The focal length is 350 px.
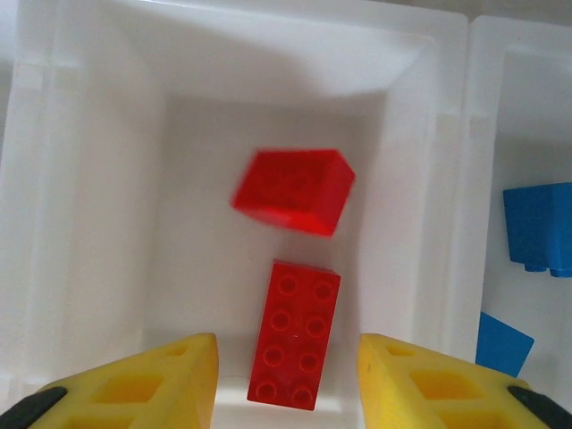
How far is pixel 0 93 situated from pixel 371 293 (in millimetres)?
200

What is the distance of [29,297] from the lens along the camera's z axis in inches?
3.84

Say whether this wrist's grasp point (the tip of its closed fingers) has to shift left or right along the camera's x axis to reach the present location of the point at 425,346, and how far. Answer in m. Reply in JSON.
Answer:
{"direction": "right", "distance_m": 0.041}

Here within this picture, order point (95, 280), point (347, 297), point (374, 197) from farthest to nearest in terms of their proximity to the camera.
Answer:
point (347, 297) → point (374, 197) → point (95, 280)

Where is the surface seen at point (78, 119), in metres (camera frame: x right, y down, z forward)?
(-0.060, -0.029, 0.101)

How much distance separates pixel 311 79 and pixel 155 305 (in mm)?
128

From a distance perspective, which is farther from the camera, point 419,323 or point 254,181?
point 254,181

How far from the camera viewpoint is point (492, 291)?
186mm

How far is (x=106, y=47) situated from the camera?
4.30 inches

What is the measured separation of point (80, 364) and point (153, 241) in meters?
0.07

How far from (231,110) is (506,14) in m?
0.16

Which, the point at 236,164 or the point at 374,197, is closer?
the point at 374,197

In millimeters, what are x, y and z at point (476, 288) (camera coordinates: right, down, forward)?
(57, 21, 105)

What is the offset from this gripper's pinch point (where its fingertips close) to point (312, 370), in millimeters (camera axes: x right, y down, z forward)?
(11, 34, 67)

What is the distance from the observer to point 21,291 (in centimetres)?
9.8

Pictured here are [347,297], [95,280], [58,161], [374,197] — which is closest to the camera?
[58,161]

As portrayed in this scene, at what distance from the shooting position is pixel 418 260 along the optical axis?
0.343 feet

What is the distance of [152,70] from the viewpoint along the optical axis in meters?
0.14

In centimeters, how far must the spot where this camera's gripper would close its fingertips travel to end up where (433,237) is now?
5.3

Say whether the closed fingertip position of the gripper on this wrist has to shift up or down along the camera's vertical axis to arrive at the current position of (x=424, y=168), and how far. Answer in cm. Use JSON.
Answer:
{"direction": "up", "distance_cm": 5.0}

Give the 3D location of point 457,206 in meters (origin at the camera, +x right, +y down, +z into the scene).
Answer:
(0.051, -0.004, 0.105)

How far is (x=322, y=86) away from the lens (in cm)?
14.7

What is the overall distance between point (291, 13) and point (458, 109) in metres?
0.06

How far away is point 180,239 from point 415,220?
0.11 m

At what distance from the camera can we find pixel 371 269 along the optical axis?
14.3 centimetres

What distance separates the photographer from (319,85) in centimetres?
14.6

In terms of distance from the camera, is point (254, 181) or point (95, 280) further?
point (254, 181)
